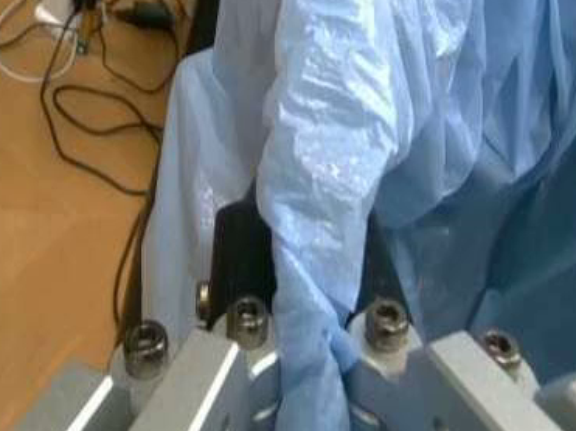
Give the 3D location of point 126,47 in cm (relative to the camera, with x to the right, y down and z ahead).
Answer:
(-38.6, -30.2, 116.5)

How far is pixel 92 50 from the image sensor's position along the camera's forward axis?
1114 mm

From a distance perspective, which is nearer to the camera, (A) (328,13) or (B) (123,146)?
(A) (328,13)

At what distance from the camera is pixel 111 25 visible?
118.4 cm

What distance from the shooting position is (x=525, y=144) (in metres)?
0.199

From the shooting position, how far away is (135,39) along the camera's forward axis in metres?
1.191

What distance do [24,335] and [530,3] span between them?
30.03 inches

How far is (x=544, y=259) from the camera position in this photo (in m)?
0.222

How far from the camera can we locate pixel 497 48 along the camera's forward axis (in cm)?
17.9

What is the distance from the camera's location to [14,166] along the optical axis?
0.878m

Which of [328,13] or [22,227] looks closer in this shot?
[328,13]

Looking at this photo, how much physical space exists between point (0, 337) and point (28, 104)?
400 mm

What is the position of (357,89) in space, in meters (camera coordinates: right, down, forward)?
(0.015, -0.021, 0.112)

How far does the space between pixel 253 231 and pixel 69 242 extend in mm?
822

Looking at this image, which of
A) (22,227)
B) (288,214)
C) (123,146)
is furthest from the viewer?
(123,146)

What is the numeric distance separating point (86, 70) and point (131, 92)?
0.105m

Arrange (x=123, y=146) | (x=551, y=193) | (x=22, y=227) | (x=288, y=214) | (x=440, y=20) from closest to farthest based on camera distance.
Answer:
(x=288, y=214) → (x=440, y=20) → (x=551, y=193) → (x=22, y=227) → (x=123, y=146)

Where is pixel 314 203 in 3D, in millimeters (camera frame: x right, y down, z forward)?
(5, -2, 104)

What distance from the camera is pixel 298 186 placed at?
10.4 centimetres

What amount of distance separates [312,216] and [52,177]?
2.976ft

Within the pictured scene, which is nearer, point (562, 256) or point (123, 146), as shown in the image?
point (562, 256)

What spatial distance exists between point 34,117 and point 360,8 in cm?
99.2

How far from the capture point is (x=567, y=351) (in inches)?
8.72
